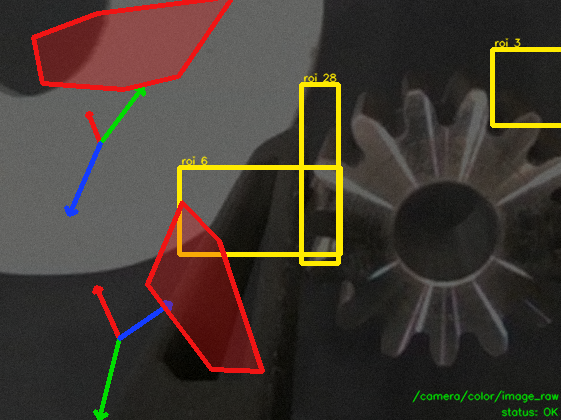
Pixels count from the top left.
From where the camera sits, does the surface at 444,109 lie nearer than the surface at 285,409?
no
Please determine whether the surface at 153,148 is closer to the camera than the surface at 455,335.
no
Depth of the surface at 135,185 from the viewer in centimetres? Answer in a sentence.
It's roughly 18.5 centimeters from the lens.
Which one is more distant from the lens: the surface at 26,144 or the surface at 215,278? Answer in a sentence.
The surface at 26,144 is the more distant one.
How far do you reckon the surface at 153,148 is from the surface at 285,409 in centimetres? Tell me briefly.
roughly 10.9 centimeters
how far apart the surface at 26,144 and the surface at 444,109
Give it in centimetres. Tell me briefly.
Roughly 11.6 centimeters.
